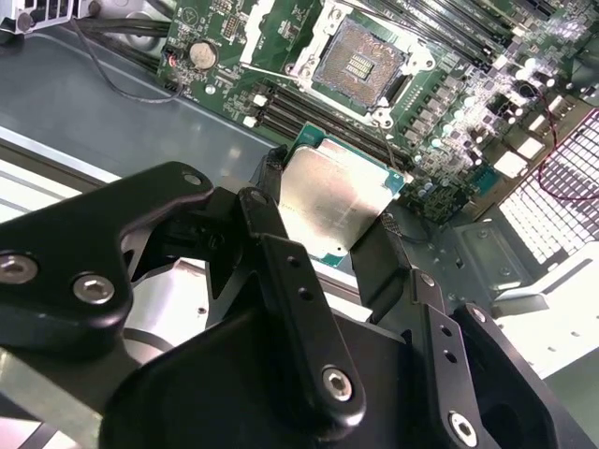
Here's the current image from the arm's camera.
Let me know whether the chip at (360,65) exceeds 2.6 centimetres in width. Answer: Yes
For this image, determine the depth of the motherboard at (415,81). Answer: 29.9 centimetres.
